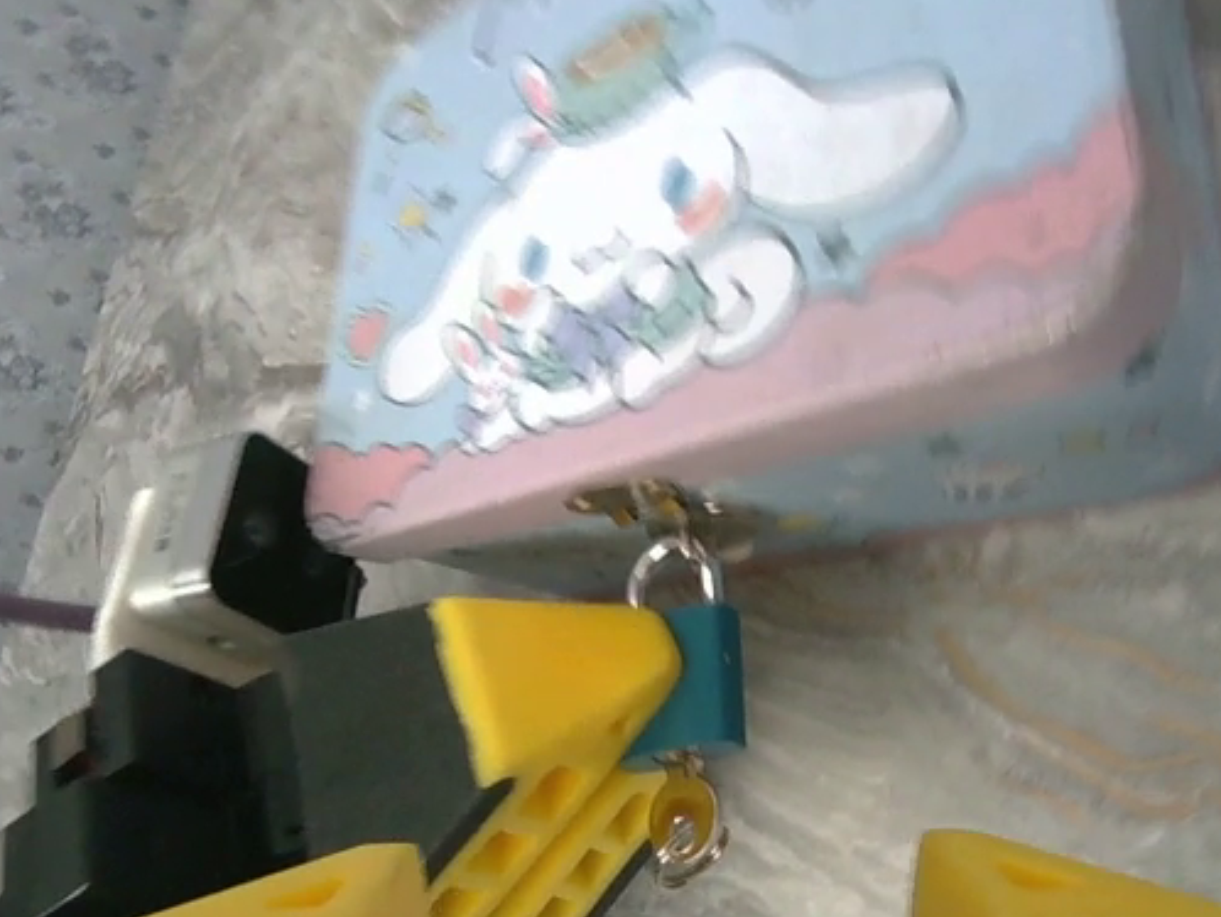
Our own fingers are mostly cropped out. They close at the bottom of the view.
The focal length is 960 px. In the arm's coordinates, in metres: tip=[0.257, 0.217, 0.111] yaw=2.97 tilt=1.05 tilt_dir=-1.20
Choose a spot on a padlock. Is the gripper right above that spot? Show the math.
Padlock: pixel (707, 677)
Going straight down, the gripper lands at: (1052, 885)
Error right in the image ~ -0.032 m
Error up in the image ~ 0.032 m
Image right, in the arm's axes = (cos(yaw), sin(yaw)) = (cos(2.97), sin(2.97)) = (-0.985, 0.171)
Image up, in the arm's axes = (-sin(yaw), cos(yaw)) = (-0.171, -0.985)
Move = error right * image right + error up * image up = -0.032 * (-0.985, 0.171) + 0.032 * (-0.171, -0.985) = (0.026, -0.037) m
New position = tip + move = (0.257, 0.217) + (0.026, -0.037) = (0.283, 0.180) m
Distance to move = sqrt(0.026**2 + (-0.037)**2) = 0.045 m
Lined up (within 0.02 m)? 0.045 >= 0.02, so no
